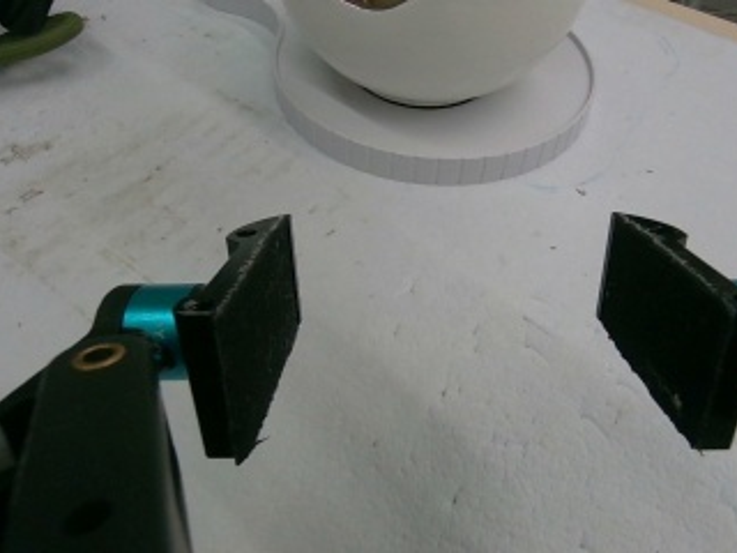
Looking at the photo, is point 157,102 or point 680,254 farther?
point 157,102

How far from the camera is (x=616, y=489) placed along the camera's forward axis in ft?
0.47

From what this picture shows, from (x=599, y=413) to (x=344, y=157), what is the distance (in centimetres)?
14.8

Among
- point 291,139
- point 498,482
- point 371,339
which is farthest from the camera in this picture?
point 291,139

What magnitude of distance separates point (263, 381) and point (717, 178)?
0.769ft

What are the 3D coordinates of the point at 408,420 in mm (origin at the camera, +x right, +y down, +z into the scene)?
(13, 46, 159)

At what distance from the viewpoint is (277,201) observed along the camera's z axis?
21.6cm

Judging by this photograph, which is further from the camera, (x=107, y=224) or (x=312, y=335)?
(x=107, y=224)

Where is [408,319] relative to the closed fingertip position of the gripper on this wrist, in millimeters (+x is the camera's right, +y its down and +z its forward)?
(-3, 9, 70)

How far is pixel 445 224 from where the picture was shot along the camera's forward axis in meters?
0.21

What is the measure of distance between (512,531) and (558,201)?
137mm

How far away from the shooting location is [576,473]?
5.79 inches

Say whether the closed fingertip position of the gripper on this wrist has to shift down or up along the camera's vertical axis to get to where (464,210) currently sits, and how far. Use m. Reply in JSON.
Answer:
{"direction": "up", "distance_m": 0.034}

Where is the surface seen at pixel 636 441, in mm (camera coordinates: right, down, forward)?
(85, 52, 152)

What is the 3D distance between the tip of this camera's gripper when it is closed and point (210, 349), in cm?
5.4

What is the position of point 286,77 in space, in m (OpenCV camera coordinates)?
(-0.040, -0.098, 0.249)

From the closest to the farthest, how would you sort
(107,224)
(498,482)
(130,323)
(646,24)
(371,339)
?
1. (130,323)
2. (498,482)
3. (371,339)
4. (107,224)
5. (646,24)

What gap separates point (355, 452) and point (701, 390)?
0.10 m

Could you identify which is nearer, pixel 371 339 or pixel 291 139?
pixel 371 339

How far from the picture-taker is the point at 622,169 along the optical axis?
227 millimetres

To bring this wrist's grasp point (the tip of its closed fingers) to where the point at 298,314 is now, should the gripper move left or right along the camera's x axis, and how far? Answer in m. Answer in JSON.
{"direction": "left", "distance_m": 0.035}

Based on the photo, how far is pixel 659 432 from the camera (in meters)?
0.15

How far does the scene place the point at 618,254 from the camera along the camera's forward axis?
104mm

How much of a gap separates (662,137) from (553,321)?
134mm

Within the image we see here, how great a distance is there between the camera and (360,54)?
197mm

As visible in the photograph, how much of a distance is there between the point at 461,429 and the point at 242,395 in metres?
0.09

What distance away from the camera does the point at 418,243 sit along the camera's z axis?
0.662 ft
